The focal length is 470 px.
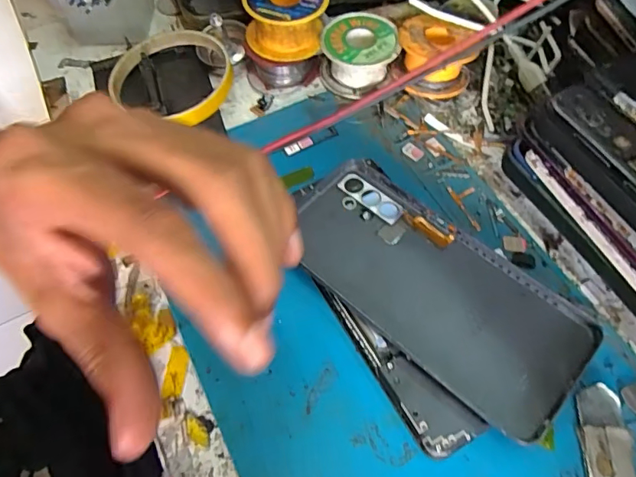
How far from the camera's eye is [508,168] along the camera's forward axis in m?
0.28

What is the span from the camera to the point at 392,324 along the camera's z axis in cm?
23.9

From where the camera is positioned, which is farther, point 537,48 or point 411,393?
point 537,48

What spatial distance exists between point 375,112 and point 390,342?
0.16 meters

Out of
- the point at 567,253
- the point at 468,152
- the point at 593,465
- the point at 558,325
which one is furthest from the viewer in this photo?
the point at 468,152

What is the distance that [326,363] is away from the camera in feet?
0.79

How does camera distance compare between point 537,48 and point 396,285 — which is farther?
point 537,48

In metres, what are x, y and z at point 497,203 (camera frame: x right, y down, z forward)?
(0.108, -0.021, 0.289)

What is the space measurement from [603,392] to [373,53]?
0.23 metres

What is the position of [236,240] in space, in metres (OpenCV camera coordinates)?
(-0.022, 0.001, 0.124)

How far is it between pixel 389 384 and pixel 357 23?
0.785 ft

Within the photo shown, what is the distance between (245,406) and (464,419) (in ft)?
0.34

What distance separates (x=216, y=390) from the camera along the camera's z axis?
0.23 meters

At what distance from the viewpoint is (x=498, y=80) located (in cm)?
32.8

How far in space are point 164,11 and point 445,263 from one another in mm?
305

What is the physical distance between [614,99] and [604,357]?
0.415 ft

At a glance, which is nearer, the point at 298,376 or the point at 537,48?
the point at 298,376

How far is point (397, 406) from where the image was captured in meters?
0.23

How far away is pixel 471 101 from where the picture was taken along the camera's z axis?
32.9cm

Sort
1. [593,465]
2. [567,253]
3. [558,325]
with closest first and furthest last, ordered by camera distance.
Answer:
[593,465] < [558,325] < [567,253]

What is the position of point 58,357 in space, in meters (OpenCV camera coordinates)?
(-0.282, 0.130, 0.506)

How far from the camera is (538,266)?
0.878ft

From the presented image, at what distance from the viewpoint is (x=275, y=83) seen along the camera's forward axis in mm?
333
